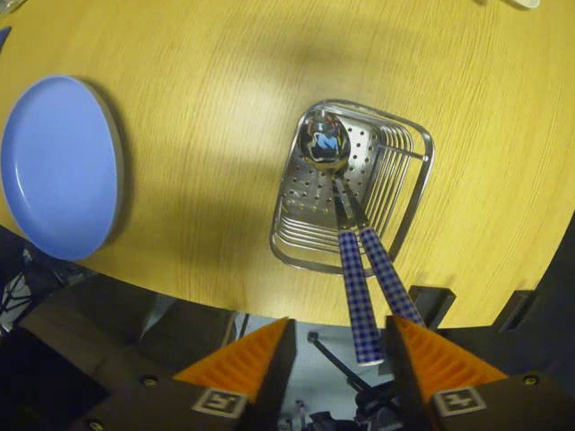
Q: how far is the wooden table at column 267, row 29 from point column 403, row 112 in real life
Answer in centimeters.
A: 15.2 centimeters
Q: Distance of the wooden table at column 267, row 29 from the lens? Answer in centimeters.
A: 21.0 centimeters
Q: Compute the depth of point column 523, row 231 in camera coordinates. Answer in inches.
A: 10.4 inches
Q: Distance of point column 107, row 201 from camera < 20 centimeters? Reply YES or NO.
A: NO
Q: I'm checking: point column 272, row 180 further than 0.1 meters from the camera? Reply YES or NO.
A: YES
